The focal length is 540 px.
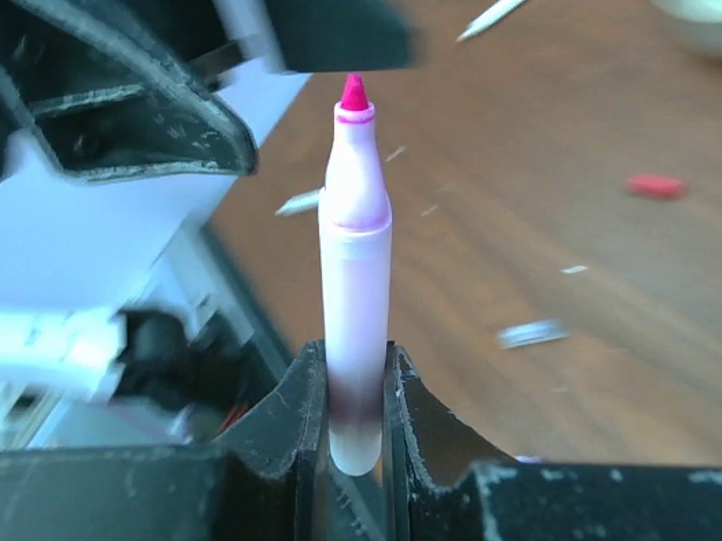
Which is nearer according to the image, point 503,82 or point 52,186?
point 503,82

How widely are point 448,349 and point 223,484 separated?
40.7 centimetres

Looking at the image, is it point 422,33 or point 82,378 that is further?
point 422,33

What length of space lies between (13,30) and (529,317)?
35.0 cm

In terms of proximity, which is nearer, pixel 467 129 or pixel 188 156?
pixel 188 156

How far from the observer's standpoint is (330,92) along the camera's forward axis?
0.660 metres

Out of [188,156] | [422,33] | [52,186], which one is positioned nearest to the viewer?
[188,156]

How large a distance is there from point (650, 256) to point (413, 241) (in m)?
0.202

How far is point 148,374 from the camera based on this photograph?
18.14 inches

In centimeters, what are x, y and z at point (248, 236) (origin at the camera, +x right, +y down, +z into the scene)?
(-13.9, -4.2, 66.9)

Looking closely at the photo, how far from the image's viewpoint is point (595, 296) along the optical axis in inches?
14.83

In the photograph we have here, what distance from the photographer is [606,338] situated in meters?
0.362

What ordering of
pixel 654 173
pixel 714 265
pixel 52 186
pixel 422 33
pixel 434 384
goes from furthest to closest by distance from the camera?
pixel 52 186
pixel 422 33
pixel 434 384
pixel 654 173
pixel 714 265

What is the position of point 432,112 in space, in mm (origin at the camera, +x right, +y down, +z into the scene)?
(71, -156, 540)

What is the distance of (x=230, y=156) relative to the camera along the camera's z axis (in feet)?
0.460

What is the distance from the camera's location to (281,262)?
2.006ft

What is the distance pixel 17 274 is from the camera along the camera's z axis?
687 mm

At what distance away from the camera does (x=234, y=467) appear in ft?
0.130

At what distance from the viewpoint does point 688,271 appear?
0.344 metres

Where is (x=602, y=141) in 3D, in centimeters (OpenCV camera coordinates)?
(18.5, -9.9, 41.4)

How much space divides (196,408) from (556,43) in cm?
47.5

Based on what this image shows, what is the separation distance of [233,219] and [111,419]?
12.46 inches

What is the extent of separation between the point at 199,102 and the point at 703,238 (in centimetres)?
33.7
